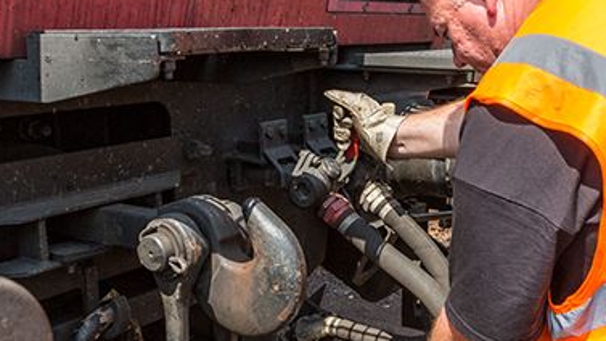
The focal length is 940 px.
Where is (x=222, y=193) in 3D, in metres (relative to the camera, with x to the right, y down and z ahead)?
(-0.21, 0.06, 2.51)

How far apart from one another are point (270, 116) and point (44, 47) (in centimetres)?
98

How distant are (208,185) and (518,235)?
116 cm

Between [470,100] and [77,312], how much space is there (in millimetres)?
1234

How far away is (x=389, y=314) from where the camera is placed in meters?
5.08

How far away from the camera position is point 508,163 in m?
1.42

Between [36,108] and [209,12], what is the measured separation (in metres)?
0.45

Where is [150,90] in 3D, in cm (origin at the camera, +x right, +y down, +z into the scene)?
(-35, -18, 223)

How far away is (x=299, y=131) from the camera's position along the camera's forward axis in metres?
2.74

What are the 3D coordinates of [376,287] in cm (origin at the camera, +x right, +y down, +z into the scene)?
(27, 43, 343)

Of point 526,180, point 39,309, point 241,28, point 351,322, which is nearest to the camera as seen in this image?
point 39,309

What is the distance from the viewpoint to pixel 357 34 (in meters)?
2.80

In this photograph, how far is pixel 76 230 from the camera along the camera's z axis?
6.74 feet

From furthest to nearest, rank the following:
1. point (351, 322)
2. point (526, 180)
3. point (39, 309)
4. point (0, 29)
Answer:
point (351, 322) > point (0, 29) > point (526, 180) > point (39, 309)

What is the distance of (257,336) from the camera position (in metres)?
2.14

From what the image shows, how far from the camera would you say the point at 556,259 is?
4.95 feet

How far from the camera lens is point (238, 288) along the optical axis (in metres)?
1.90

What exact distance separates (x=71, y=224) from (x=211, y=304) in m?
0.37

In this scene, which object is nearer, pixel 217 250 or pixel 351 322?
pixel 217 250

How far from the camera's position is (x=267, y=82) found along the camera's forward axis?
2.62 metres

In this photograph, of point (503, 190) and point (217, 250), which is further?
point (217, 250)

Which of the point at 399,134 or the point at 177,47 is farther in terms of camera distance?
the point at 399,134

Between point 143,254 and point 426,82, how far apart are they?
1.56 metres
